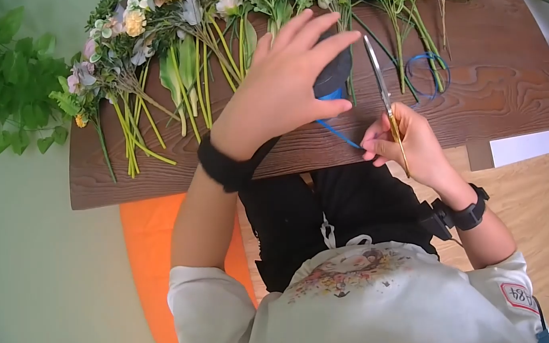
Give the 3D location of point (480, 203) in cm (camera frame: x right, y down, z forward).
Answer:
(24.1, 4.1, 21.6)

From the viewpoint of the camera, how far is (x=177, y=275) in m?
0.249

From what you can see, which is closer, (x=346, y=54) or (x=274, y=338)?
(x=274, y=338)

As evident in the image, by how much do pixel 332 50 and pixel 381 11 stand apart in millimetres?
236

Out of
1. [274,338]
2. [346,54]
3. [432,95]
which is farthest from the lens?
[432,95]

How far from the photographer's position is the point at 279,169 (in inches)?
13.40

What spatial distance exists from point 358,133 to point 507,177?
1.211 m

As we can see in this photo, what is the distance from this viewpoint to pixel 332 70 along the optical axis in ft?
0.776

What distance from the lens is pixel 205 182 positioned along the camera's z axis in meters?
0.236

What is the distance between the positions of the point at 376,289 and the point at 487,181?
115.6cm

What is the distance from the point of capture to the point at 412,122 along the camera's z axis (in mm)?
226

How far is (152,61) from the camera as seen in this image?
423 mm

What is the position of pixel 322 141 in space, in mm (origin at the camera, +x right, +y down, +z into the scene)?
(65, -41, 331)

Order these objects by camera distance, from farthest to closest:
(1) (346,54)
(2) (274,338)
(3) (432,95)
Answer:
1. (3) (432,95)
2. (1) (346,54)
3. (2) (274,338)

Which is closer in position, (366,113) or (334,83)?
(334,83)

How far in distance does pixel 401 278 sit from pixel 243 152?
0.194 metres

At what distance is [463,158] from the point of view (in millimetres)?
924

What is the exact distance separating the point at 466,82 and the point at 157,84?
0.553 meters

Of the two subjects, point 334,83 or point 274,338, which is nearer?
point 274,338

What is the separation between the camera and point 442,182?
0.218 m

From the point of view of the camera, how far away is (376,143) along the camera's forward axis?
26.2 centimetres

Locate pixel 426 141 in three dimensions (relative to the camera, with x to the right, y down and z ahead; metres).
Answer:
(0.157, -0.032, 0.220)

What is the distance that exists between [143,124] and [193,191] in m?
0.269
